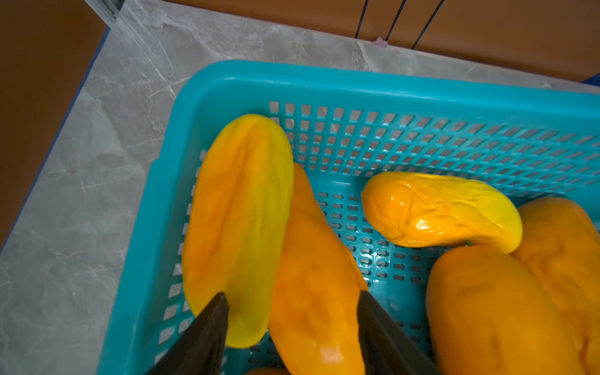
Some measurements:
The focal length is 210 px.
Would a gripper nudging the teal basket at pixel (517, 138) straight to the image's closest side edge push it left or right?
right
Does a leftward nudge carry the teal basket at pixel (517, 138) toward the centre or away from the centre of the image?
toward the centre
